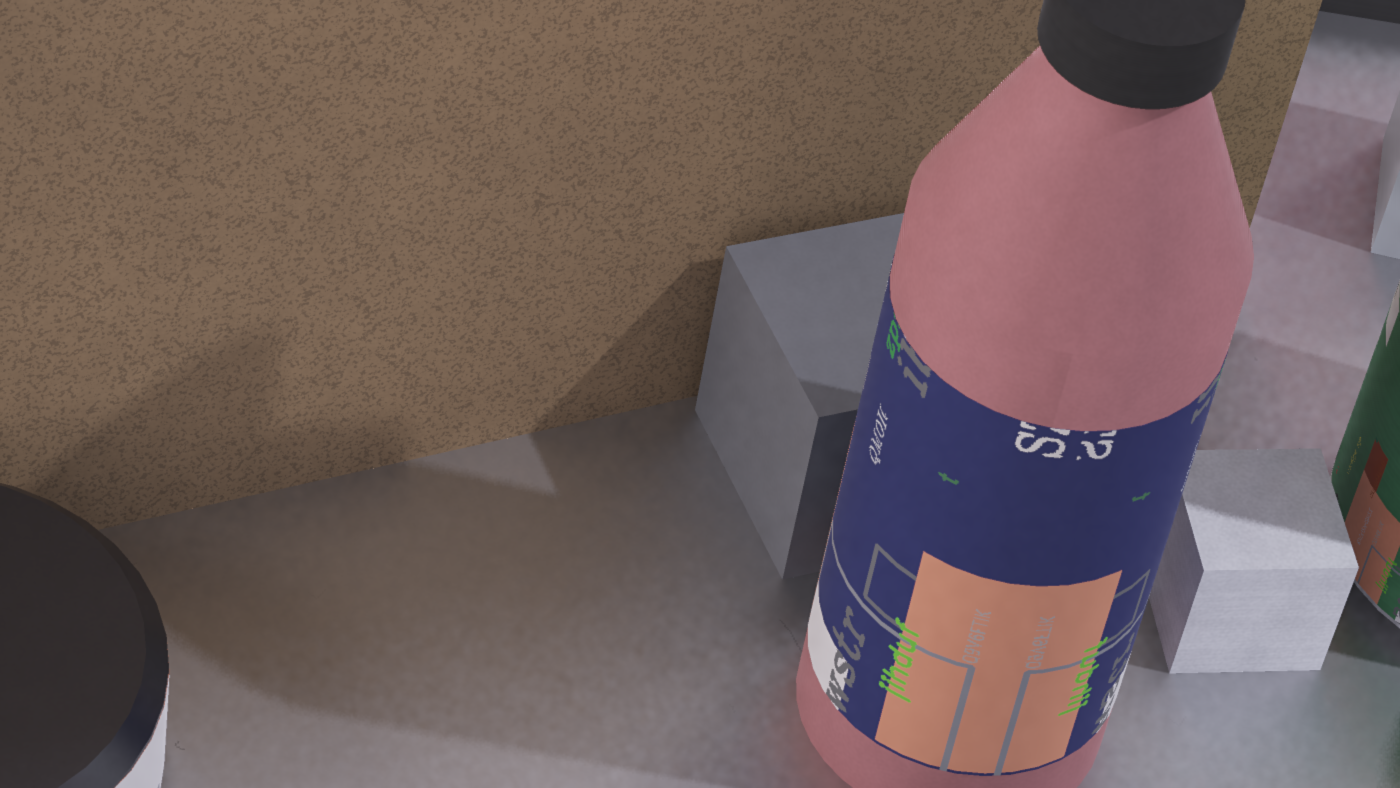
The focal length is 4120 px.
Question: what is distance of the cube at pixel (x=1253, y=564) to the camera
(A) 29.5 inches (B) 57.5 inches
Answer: (A)

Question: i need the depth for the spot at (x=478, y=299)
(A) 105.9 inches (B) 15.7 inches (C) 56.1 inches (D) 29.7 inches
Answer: (D)

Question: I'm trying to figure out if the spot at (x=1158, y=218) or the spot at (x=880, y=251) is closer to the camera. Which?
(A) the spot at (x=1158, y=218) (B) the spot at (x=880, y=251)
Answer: (A)

